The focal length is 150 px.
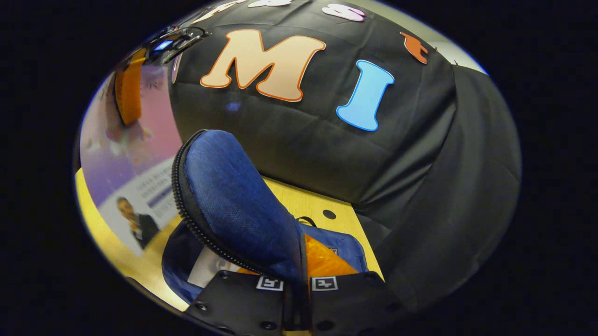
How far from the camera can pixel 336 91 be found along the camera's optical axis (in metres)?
0.386

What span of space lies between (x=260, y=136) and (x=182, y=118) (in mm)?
358

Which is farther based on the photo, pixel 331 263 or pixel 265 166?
pixel 265 166

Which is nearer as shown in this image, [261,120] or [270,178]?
[261,120]

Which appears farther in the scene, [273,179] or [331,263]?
[273,179]

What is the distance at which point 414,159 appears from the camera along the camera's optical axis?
18.91 inches

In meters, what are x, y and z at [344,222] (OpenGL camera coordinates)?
(0.146, -0.190, -0.451)

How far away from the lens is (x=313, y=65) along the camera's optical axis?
13.55 inches

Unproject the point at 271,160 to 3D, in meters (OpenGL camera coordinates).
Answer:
(-0.098, 0.045, -0.504)

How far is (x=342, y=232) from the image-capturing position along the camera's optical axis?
40.0 cm

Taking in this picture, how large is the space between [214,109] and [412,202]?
37.26 inches

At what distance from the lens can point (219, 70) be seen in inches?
12.72

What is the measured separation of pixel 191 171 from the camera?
67 mm

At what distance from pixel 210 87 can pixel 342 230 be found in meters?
0.685

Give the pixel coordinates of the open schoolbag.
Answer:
[187,252]

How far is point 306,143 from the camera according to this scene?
470 mm

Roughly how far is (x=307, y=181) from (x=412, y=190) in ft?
1.645

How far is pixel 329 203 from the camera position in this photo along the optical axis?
1.760 ft
